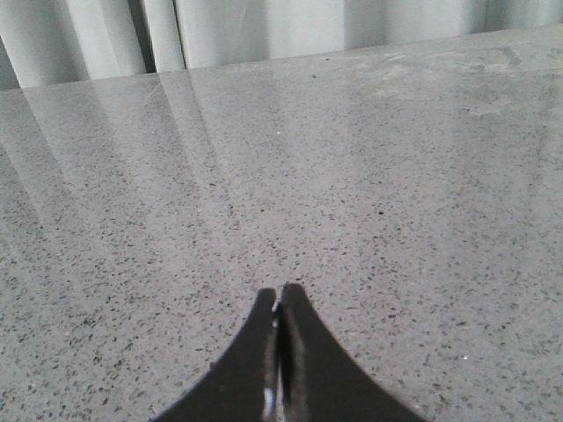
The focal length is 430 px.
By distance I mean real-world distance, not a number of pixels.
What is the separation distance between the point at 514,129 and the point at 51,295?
0.337 m

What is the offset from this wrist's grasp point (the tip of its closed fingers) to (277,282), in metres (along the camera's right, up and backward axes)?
(-0.004, -0.010, -0.105)

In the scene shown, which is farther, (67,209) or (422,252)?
(67,209)

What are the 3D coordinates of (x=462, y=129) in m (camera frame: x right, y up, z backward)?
(0.147, 0.057, -0.348)

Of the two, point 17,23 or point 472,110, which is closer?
point 472,110

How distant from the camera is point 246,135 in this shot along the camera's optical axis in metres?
0.393

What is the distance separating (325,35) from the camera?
0.607m

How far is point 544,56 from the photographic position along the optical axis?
1.576ft

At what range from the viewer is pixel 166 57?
622 millimetres

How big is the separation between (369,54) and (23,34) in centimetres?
48.5

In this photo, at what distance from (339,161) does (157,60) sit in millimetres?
405

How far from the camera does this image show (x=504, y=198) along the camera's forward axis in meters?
0.260

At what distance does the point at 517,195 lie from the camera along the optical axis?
26.1 cm

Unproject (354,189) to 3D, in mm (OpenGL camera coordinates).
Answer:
(51, 8, -290)

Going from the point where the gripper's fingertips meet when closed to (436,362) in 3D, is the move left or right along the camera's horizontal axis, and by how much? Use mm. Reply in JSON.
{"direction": "right", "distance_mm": 59}

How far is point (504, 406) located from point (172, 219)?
20.8 centimetres

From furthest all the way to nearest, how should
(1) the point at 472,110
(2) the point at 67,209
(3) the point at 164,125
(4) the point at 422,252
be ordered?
(3) the point at 164,125, (1) the point at 472,110, (2) the point at 67,209, (4) the point at 422,252

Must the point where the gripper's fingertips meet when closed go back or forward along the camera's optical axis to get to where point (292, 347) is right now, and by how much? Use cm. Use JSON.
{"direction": "back", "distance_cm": 3.2}

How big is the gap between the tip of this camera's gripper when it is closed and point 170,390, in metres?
0.088

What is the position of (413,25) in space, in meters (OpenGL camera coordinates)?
(0.186, 0.243, -0.605)

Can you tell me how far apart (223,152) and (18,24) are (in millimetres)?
449

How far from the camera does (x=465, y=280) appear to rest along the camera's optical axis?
0.679 ft

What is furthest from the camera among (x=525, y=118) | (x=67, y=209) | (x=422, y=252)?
(x=525, y=118)

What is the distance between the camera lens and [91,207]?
1.028ft

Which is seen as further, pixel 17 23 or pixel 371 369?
pixel 17 23

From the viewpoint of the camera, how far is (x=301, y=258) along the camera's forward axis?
23.5 centimetres

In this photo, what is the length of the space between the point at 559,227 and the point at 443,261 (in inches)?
2.70
